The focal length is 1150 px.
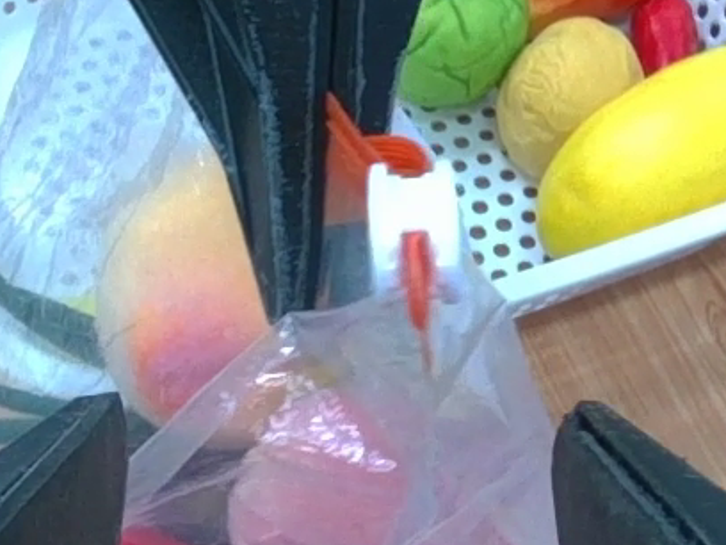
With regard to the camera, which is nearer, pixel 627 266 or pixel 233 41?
pixel 233 41

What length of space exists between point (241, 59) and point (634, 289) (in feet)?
1.115

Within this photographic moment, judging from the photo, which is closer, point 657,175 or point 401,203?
point 401,203

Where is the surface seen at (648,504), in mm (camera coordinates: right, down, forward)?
(26, 21, 106)

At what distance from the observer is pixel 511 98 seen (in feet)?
1.512

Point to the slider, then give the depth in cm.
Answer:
(410, 212), 12.4 cm

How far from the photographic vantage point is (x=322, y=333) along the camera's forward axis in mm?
161

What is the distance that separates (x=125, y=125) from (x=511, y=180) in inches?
11.27

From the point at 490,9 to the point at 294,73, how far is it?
308 millimetres

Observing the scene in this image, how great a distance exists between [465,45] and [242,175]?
0.283 metres

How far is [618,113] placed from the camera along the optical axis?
1.357ft

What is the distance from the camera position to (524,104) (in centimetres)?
45.5

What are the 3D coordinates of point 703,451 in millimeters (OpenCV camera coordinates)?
(132, 69, 445)

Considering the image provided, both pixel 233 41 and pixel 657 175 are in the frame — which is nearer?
pixel 233 41

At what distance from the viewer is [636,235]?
38.4 centimetres

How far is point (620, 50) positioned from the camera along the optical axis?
451mm

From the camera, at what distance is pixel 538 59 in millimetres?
452

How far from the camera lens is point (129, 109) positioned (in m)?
0.221
